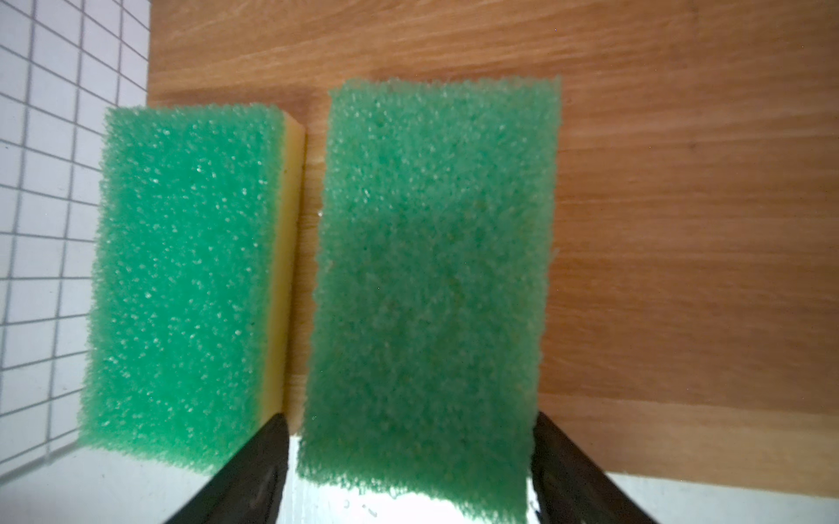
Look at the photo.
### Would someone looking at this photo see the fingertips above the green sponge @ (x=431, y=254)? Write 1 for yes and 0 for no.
0

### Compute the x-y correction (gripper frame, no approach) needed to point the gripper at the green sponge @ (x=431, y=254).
right 0.7 cm and up 5.2 cm

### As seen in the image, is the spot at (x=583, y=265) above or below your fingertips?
above

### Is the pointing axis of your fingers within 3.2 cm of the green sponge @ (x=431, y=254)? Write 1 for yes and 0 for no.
0

